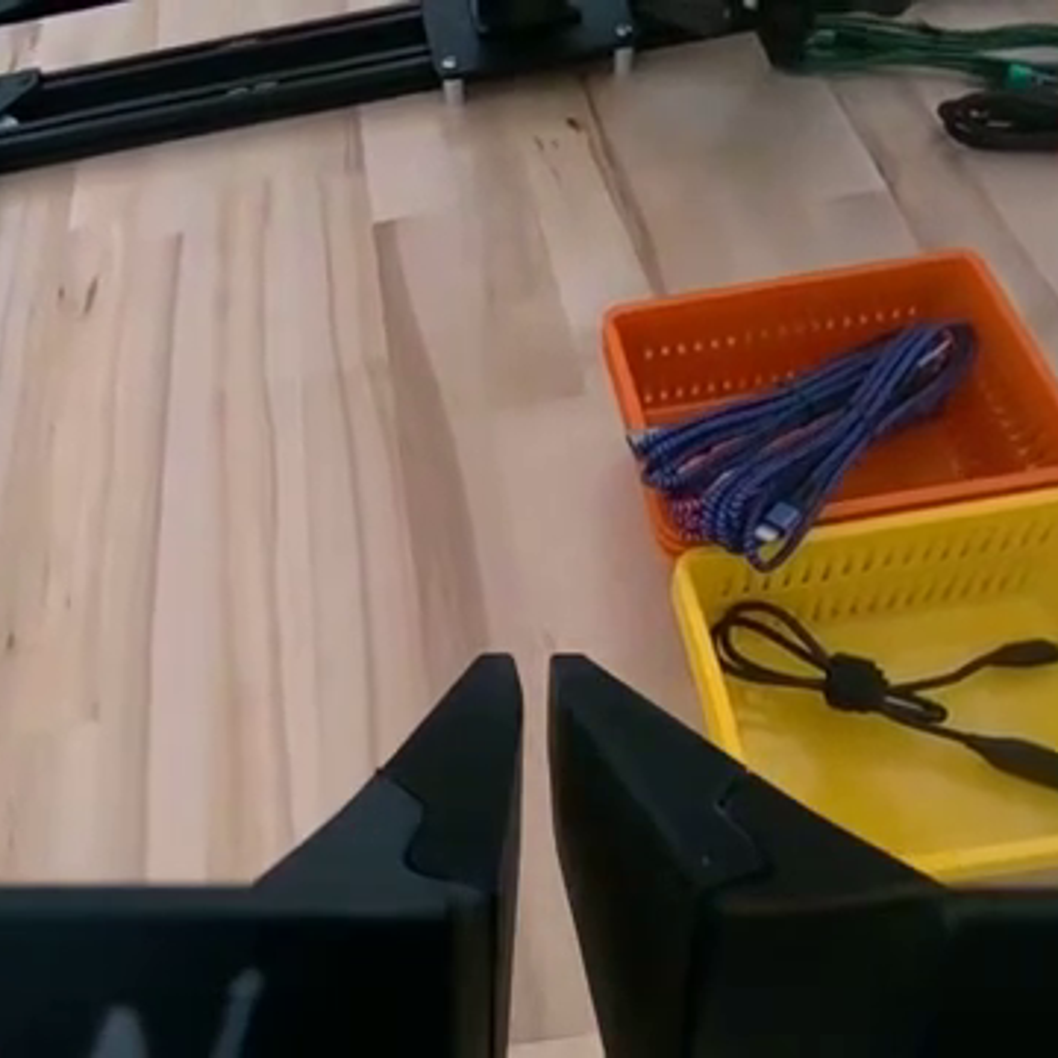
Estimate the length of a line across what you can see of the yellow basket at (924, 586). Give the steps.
True span ≈ 11.8 cm
Edge pixels: (960, 506), (1023, 868)
Span in pixels = √((1023 − 960)² + (868 − 506)²) = 367 px
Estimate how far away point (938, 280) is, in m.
0.382
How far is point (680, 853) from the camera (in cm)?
6.3
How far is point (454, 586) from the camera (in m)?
0.409
